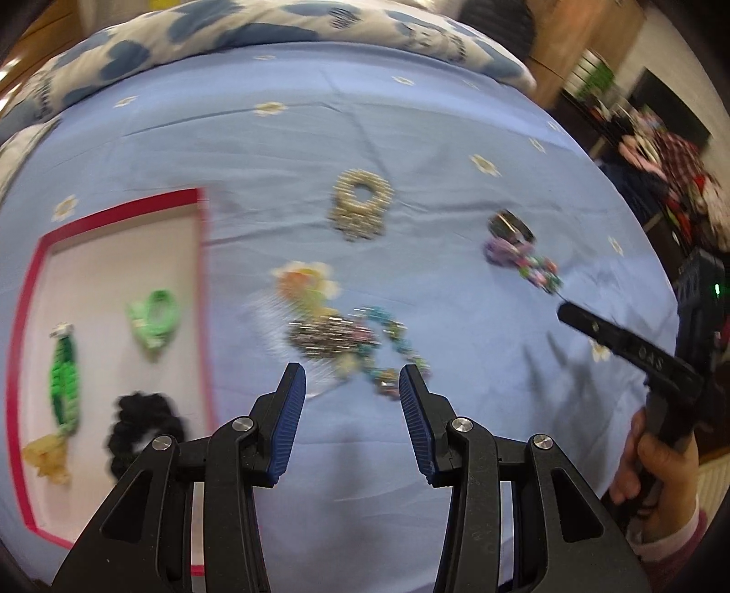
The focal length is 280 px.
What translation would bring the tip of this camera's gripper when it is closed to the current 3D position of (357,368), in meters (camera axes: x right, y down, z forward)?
(0.004, 0.011, 0.057)

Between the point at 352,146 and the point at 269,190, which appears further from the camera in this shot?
the point at 352,146

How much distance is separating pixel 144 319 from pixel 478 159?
18.21 inches

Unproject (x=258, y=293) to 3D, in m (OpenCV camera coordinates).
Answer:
(-0.070, -0.005, 0.203)

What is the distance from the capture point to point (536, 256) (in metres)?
0.29

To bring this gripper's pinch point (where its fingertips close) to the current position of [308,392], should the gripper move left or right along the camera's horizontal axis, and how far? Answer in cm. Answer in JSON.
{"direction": "left", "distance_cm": 2.8}

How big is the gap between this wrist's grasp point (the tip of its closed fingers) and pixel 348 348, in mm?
57

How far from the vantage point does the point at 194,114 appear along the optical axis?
304 millimetres

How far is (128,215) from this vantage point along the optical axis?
0.652 ft

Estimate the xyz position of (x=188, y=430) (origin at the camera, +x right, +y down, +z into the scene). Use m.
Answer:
(-0.105, 0.083, 0.144)

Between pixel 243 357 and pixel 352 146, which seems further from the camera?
pixel 352 146

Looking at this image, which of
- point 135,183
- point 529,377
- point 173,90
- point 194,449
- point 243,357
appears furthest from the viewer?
point 173,90

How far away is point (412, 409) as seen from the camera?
9.5 centimetres

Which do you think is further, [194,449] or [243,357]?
[243,357]

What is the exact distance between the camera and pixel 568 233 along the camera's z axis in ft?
1.10

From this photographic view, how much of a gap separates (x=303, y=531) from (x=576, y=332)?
1.045 feet

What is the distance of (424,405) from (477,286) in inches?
7.41

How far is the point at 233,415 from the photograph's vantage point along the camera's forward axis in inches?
6.19

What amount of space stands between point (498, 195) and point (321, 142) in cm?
24.4

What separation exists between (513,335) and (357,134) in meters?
0.30

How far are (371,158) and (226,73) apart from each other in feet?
1.34

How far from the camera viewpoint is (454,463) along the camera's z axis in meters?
0.07

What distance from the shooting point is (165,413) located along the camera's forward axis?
0.14 m

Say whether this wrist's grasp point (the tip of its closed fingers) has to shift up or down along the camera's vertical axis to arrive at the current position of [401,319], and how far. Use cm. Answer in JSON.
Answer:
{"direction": "up", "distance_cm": 2.0}

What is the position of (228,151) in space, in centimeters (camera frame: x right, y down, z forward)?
(-14.4, -17.4, 27.4)

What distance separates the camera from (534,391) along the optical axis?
7.80 inches

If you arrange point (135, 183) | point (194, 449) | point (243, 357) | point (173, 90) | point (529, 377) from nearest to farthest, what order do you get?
point (194, 449) < point (243, 357) < point (529, 377) < point (135, 183) < point (173, 90)
